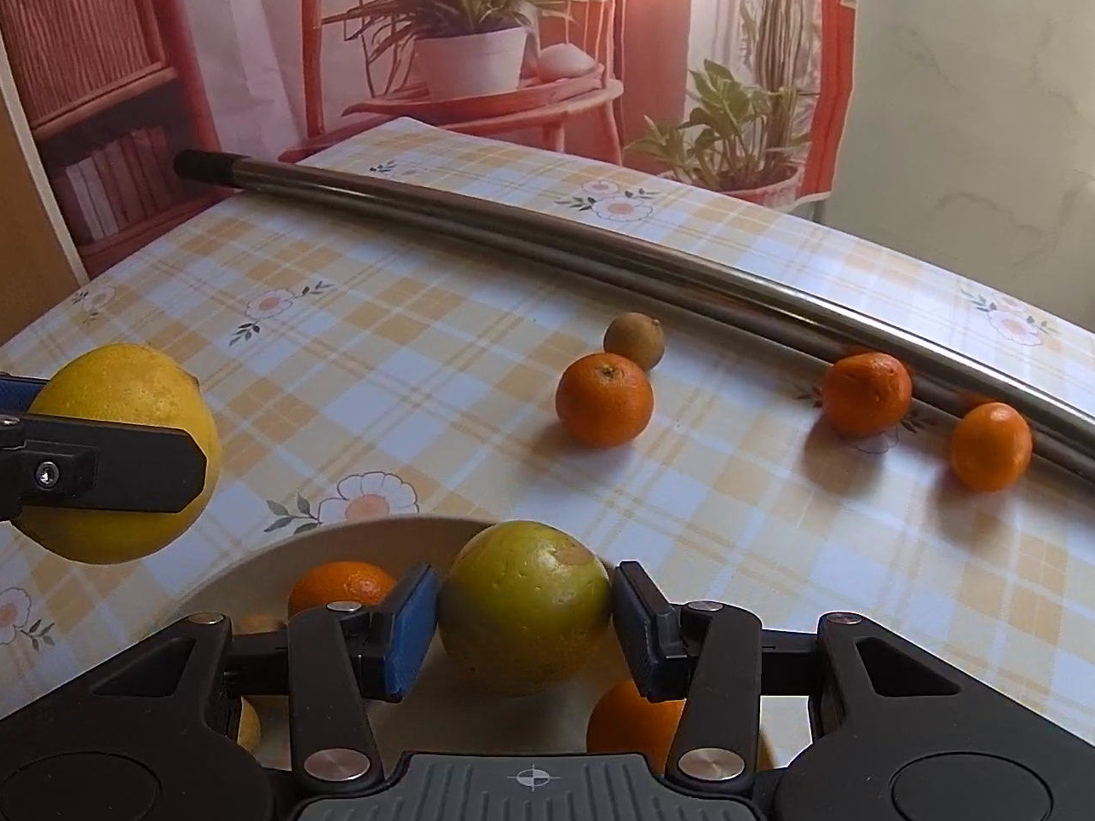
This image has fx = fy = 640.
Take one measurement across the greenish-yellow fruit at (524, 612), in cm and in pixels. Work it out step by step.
Physical size ≈ 3.9 cm
Edges: (524, 521), (524, 695)
Size in the image = 695 - 521 = 174 px
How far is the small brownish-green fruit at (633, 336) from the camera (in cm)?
27.3
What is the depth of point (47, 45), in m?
0.43
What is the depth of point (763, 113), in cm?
89.1
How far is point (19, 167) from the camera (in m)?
0.78
